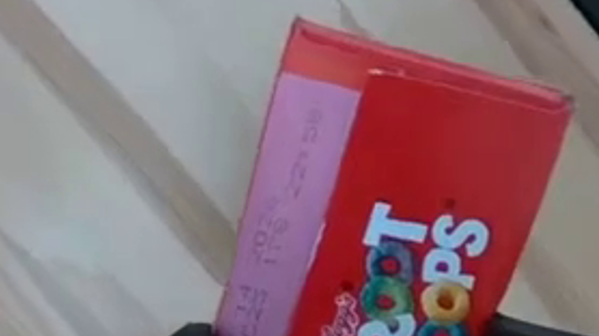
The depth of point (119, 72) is 0.226 m.
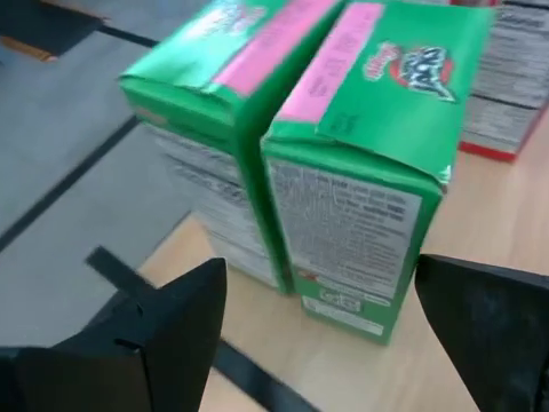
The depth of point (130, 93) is 0.105 m.
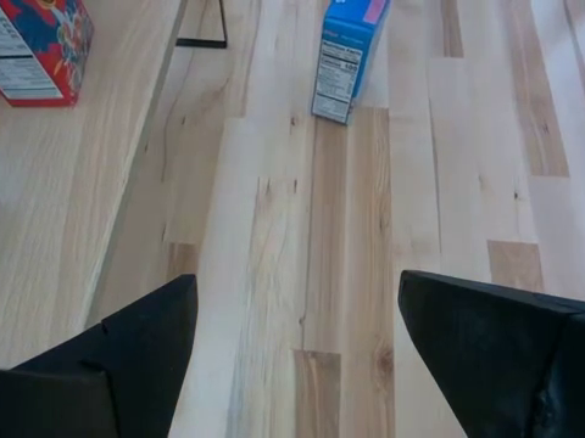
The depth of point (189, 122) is 0.418 m.
